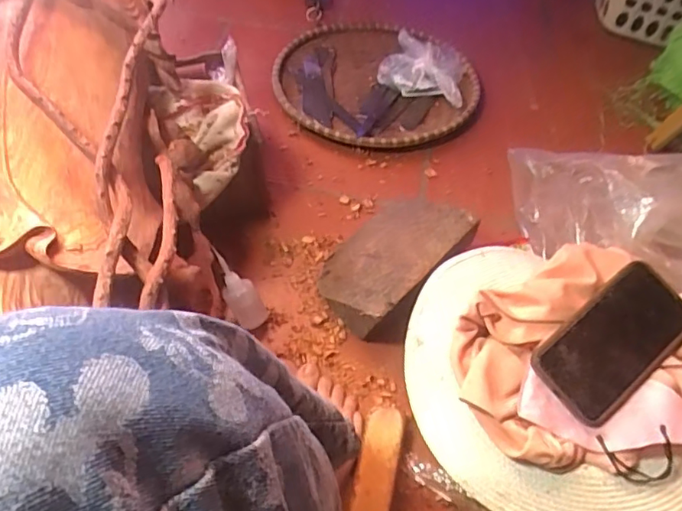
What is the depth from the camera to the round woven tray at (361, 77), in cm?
93.1
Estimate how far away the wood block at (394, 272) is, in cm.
68.1
